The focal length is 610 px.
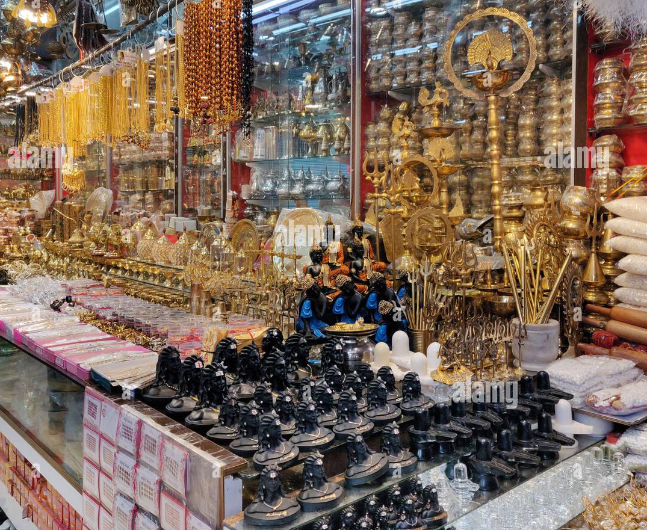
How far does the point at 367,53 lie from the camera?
3610 millimetres

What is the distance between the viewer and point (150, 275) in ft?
10.8

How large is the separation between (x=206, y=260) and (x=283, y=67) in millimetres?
1823

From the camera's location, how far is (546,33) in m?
2.89

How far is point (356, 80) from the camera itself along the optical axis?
3596mm

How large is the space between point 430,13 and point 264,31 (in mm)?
1370

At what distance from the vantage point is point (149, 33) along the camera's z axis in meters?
5.10

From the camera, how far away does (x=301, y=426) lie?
1.34 metres

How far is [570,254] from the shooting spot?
2.17 metres

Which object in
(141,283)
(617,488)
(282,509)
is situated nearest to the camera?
(282,509)

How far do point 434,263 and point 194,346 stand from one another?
104 centimetres

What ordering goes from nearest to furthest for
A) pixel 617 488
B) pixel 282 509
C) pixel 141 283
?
pixel 282 509 < pixel 617 488 < pixel 141 283

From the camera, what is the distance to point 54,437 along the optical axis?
194 centimetres

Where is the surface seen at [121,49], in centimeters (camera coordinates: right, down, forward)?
(-165, -177, 499)

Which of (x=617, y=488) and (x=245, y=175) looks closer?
(x=617, y=488)

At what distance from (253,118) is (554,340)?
284 cm

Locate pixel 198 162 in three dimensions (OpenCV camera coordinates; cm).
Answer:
(-102, -84, 499)

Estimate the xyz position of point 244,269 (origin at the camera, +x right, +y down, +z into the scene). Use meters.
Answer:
(-0.38, 0.02, 2.92)

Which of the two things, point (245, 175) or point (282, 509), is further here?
point (245, 175)

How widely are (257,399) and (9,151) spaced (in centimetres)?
747

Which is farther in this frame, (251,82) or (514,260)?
(251,82)

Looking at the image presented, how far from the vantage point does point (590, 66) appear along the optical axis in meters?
2.77

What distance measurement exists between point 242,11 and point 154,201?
253 cm
